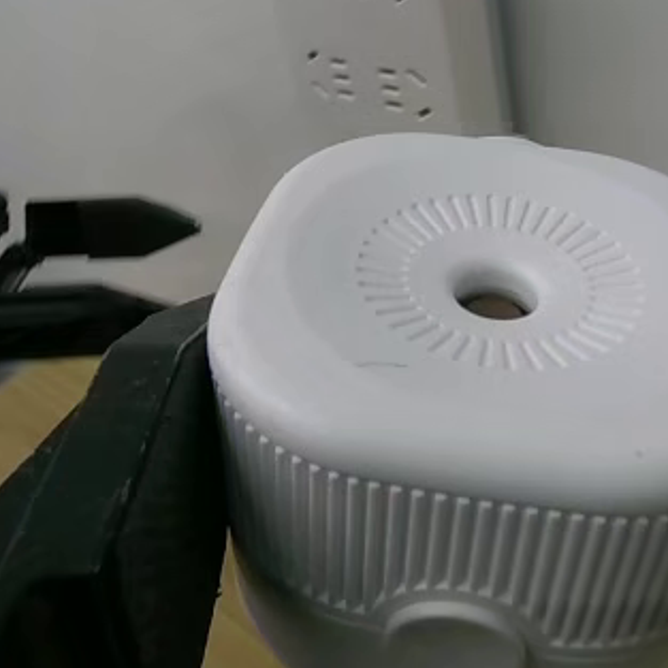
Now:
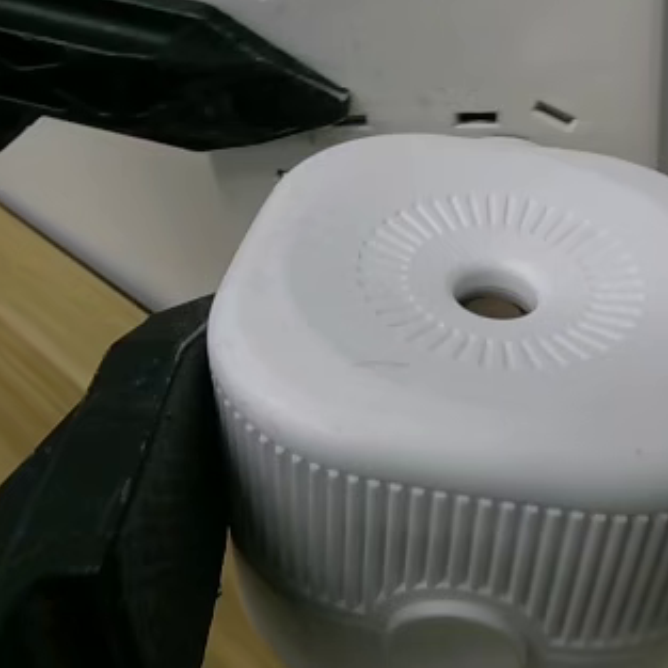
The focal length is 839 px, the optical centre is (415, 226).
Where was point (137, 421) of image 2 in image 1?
on the gripper
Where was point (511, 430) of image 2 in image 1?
moved
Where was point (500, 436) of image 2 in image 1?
moved
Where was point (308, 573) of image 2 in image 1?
on the gripper
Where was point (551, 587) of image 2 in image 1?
on the gripper
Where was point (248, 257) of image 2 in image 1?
on the gripper
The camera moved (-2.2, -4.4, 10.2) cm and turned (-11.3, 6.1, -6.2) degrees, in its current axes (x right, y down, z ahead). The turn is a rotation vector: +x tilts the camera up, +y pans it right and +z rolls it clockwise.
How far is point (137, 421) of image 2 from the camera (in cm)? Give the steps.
Same point in image 1: it moves with the camera, so can't triangulate
Estimated depth ≈ 7.0 cm
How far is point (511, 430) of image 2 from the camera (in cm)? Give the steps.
Same point in image 1: it moved, so can't triangulate
Estimated depth ≈ 6.9 cm
